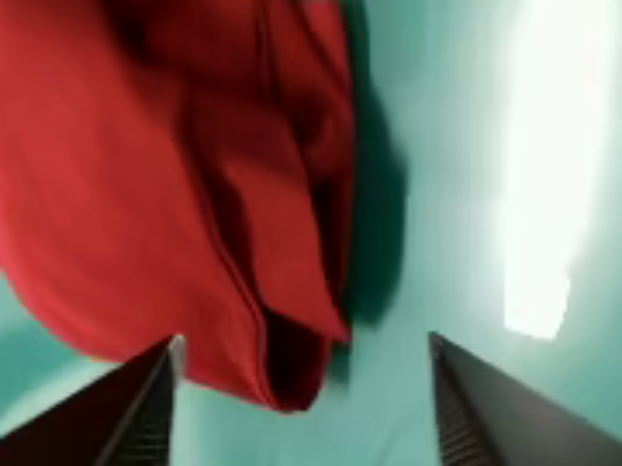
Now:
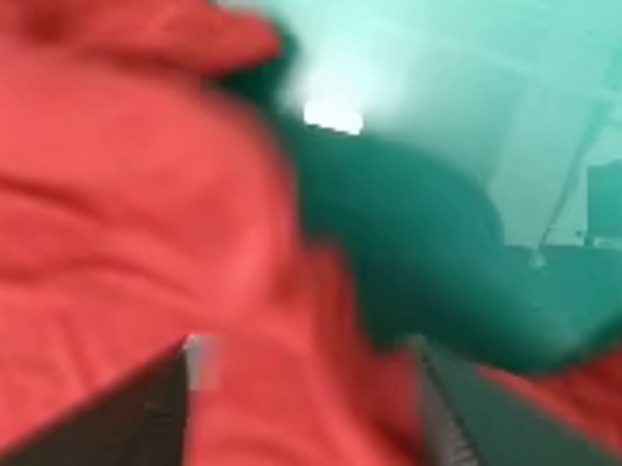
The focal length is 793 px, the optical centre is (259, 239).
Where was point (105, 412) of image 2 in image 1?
on the gripper
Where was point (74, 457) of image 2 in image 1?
on the gripper
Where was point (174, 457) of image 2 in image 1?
on the gripper
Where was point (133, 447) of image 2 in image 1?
on the gripper
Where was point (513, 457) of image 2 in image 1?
on the gripper
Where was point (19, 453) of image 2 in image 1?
on the gripper
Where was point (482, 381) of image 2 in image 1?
on the gripper
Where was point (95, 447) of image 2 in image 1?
on the gripper
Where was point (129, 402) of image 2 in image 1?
on the gripper
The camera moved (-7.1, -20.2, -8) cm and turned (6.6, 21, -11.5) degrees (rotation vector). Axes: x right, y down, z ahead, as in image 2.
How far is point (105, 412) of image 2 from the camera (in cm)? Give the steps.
Same point in image 1: it moves with the camera, so can't triangulate
Depth by eye: about 12.7 cm
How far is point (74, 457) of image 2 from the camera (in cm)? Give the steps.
Same point in image 1: it moves with the camera, so can't triangulate
Depth by eye: about 11.0 cm
